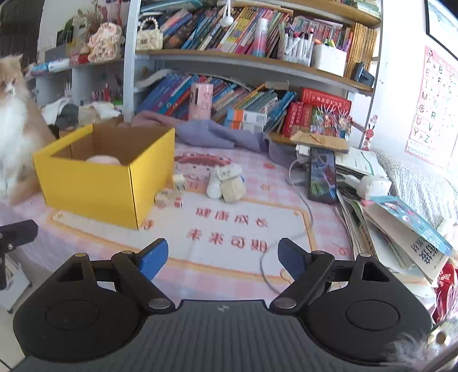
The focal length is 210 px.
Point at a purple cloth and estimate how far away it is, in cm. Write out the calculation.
Pixel: (201, 133)
Edges: (208, 147), (214, 121)
Span in pixels = √((214 − 208)² + (147 − 121)²) = 27 px
Physical span ≈ 9.2 cm
Depth = focal length × physical span ÷ span in pixels = 210 × 9.2 ÷ 27 = 71.6 cm
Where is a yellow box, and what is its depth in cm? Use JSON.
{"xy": [107, 193], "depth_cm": 30.5}
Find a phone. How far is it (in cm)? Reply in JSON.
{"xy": [322, 186], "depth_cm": 50.0}
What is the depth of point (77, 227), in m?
0.318
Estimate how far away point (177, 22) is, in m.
0.635
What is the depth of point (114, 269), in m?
0.075
